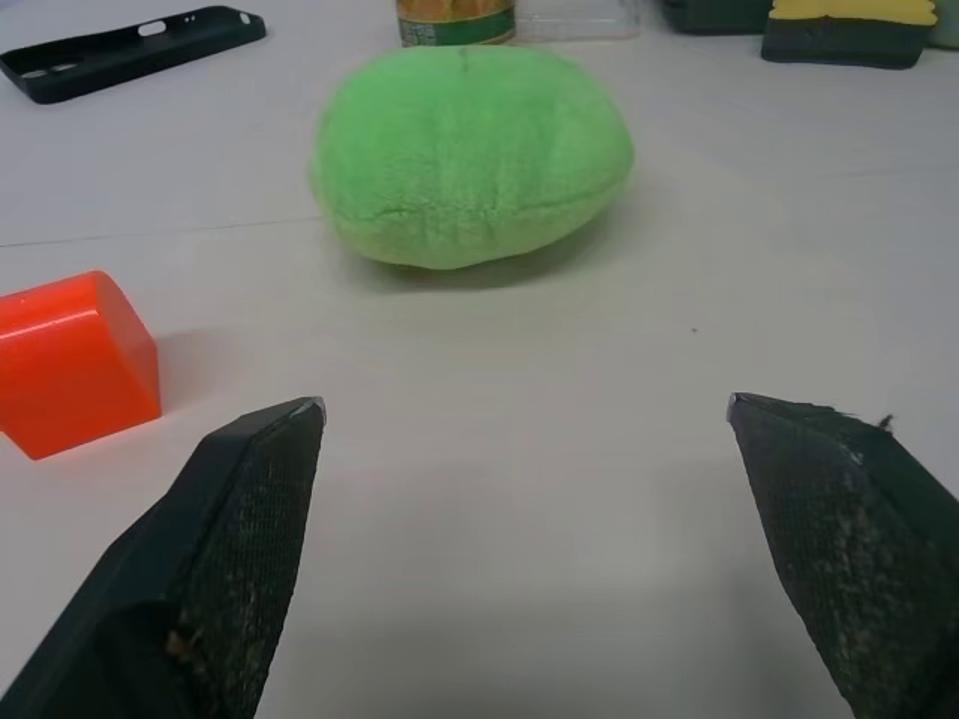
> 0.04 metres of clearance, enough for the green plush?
No.
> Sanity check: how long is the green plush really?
0.09 metres.
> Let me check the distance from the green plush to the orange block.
0.11 metres.
